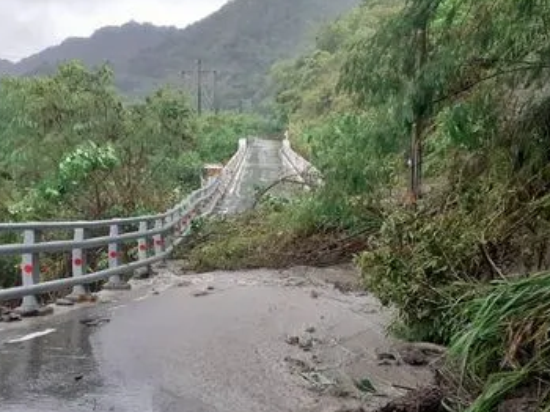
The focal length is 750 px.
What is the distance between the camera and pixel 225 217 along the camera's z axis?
1975cm

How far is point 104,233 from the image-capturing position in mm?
18271

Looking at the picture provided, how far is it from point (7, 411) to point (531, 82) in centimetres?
585

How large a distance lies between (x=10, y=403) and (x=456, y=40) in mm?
5478

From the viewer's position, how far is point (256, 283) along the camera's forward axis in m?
12.4

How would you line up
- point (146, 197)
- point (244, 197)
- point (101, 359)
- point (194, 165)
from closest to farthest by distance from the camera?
point (101, 359)
point (146, 197)
point (244, 197)
point (194, 165)

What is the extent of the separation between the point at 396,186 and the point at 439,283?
6.28 meters

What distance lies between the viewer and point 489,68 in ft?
25.7

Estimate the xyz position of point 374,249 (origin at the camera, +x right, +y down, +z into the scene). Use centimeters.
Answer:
(107, 46, 797)

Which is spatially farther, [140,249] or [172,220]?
[172,220]

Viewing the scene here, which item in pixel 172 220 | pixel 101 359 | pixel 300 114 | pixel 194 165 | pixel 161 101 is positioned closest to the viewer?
pixel 101 359

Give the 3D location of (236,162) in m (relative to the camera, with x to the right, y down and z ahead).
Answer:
(-2.45, -2.74, 48.27)

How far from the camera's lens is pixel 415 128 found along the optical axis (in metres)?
8.43

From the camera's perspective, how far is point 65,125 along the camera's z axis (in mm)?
24929

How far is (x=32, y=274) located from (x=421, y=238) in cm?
466

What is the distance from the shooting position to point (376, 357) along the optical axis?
259 inches

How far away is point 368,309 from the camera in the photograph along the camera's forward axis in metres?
9.61

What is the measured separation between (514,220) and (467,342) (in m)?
2.26

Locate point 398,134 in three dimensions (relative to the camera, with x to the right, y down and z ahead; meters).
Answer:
(1.33, -0.77, 8.08)

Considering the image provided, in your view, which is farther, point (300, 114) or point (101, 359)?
point (300, 114)

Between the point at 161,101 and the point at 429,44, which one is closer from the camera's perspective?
the point at 429,44

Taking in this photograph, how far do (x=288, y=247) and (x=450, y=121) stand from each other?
23.9ft

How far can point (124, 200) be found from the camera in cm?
2086
